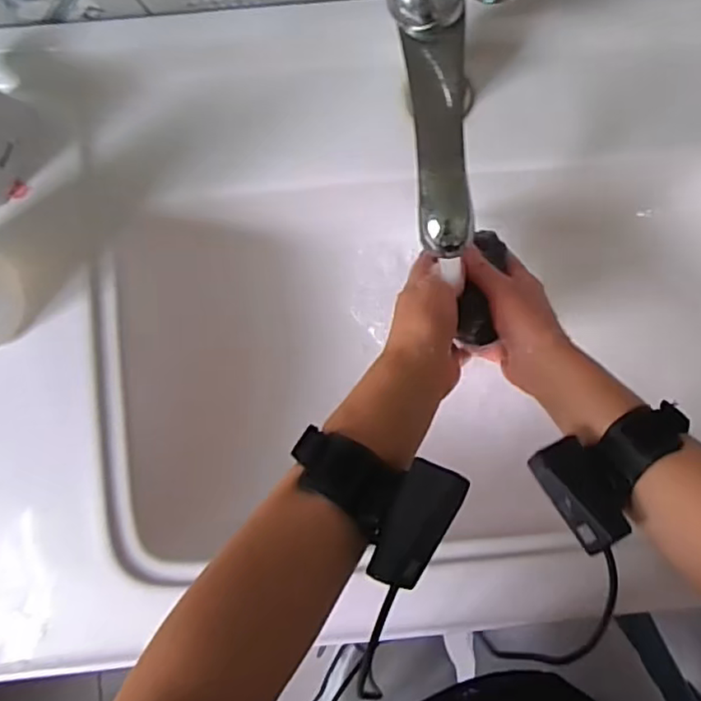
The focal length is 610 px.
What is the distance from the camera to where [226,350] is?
56.7 centimetres

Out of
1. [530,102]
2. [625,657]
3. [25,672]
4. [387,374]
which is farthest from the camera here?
[625,657]

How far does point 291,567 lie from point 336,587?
36 millimetres

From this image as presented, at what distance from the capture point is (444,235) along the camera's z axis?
359 mm

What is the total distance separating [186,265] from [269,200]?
0.093m

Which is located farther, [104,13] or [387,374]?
[104,13]

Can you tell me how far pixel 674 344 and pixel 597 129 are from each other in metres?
0.208

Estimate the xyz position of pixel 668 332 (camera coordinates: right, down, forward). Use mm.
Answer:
(296, -16, 522)

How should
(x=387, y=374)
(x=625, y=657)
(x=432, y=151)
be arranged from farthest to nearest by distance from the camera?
(x=625, y=657)
(x=387, y=374)
(x=432, y=151)

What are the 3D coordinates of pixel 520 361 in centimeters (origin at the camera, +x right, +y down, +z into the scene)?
(12.5, 0.8, 42.8)

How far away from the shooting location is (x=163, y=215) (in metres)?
0.536

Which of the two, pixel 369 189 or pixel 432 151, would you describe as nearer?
pixel 432 151

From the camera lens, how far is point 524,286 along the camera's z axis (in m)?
0.462

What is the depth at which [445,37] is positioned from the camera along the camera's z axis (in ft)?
1.140

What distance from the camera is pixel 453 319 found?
414 millimetres

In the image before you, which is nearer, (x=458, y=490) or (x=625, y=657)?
(x=458, y=490)

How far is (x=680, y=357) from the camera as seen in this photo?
0.515 m

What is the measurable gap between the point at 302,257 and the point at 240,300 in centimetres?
6.9

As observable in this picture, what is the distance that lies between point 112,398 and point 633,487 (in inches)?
15.37

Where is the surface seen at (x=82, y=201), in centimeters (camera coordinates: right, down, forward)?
(-20.0, -11.8, 52.9)

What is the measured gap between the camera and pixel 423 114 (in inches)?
13.62

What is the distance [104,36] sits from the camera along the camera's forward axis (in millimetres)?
495

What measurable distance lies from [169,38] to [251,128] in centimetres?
8.7
